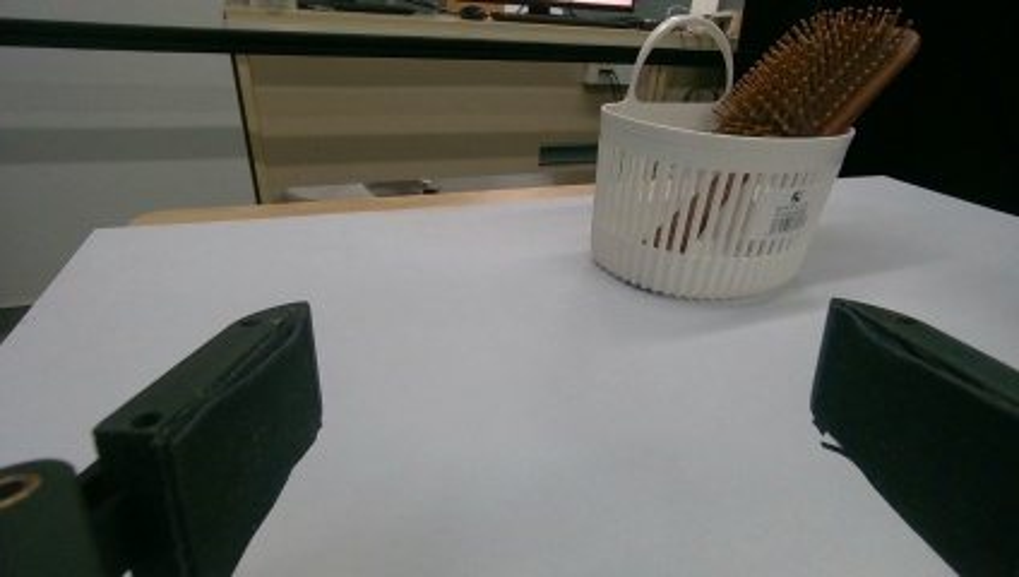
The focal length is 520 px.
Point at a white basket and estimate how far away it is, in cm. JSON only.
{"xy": [710, 198], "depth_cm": 28.8}
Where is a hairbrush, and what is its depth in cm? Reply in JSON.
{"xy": [823, 73], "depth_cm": 33.2}
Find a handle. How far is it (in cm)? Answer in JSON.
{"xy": [712, 32], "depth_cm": 34.7}
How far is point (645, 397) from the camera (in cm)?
23.8
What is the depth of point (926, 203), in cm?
54.1
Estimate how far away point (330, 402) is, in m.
0.22
